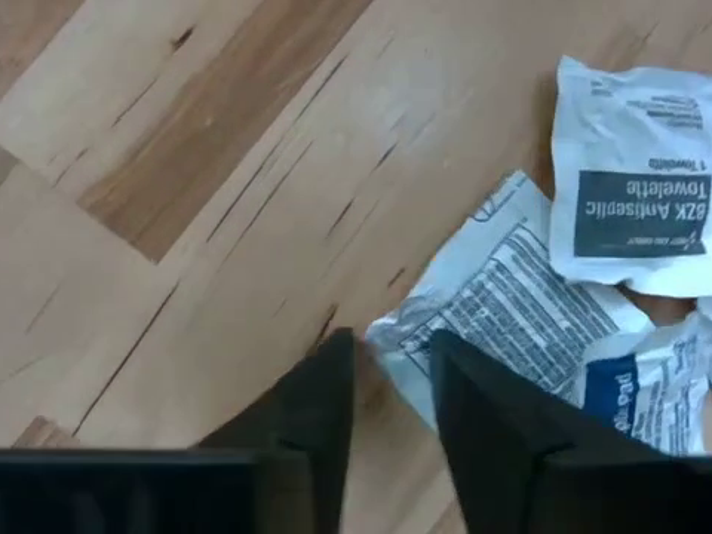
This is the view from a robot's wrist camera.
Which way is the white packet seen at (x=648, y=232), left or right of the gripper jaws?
right
